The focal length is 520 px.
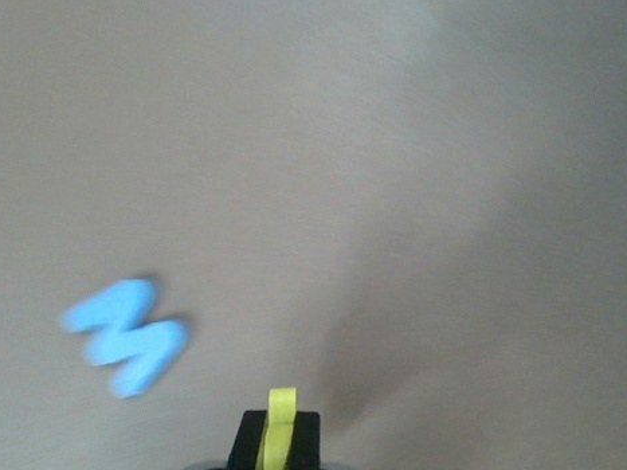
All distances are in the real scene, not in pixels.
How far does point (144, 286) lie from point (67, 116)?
7.2 cm

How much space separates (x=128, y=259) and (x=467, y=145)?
13.0 cm

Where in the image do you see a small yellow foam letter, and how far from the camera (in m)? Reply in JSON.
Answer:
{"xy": [278, 434], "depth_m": 0.145}

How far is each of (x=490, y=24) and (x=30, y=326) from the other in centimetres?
20.3

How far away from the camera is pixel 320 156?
189 mm

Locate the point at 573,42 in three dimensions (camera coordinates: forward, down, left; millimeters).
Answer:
(182, -66, -90)

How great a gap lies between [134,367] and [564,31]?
192 millimetres

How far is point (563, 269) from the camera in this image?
180mm

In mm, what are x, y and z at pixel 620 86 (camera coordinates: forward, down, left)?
(180, -51, -106)

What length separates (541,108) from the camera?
0.598ft

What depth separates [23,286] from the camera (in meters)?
0.198

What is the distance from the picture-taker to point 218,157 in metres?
0.192

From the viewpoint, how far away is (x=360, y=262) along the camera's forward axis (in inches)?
7.34

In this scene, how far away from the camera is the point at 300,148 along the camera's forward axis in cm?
18.9

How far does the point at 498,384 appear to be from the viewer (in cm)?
18.1
